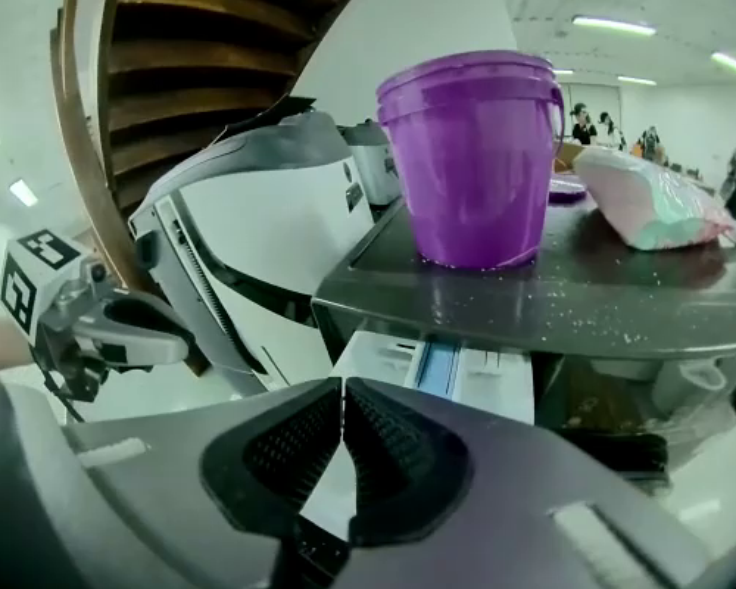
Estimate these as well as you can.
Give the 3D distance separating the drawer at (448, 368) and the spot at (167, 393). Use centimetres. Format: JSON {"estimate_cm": 182.1}
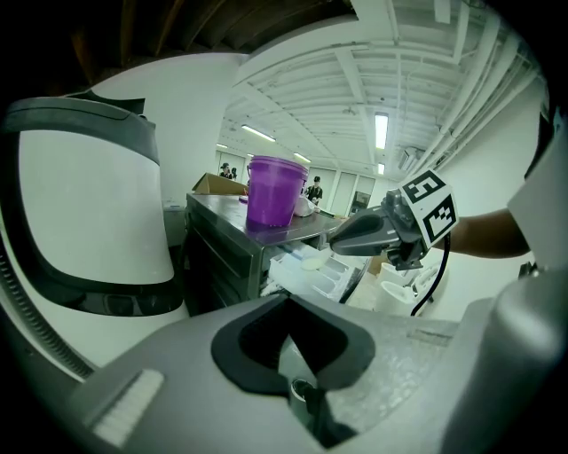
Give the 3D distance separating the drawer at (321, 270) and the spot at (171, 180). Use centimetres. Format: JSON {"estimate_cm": 147.3}
